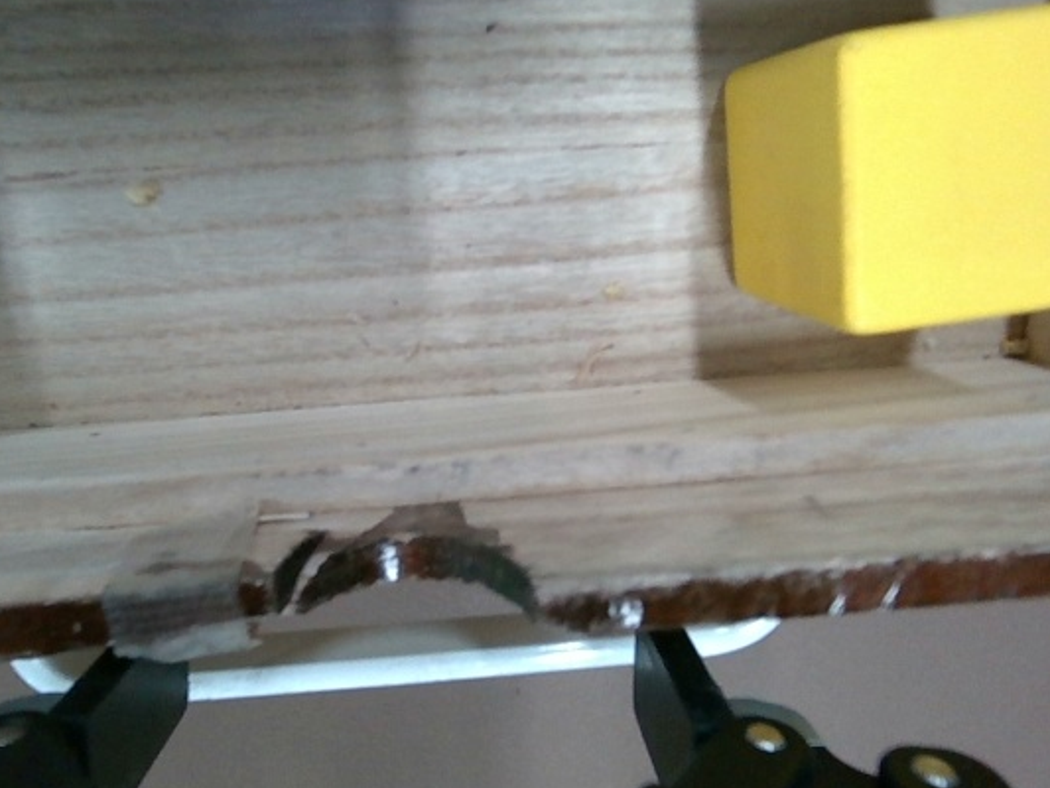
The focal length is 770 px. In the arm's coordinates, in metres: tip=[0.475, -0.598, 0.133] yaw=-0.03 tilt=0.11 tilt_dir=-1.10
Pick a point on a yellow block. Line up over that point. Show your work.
Yellow block: pixel (905, 158)
Going straight down, the gripper lands at: (409, 653)
Error right in the image: about 0.083 m
Error up in the image: about 0.100 m
Image right, in the arm's axes = (cos(yaw), sin(yaw)) = (cos(-0.03), sin(-0.03)) = (1.000, -0.030)
Image up, in the arm's axes = (-sin(yaw), cos(yaw)) = (0.030, 1.000)
Move = error right * image right + error up * image up = 0.083 * (1.000, -0.030) + 0.100 * (0.030, 1.000) = (0.086, 0.098) m
Goal = tip + move = (0.475, -0.598) + (0.086, 0.098) = (0.561, -0.500) m
Length of the move = sqrt(0.086^2 + 0.098^2) = 0.130 m
Lined up to begin with (within 0.02 m)? 0.130 >= 0.02, so no
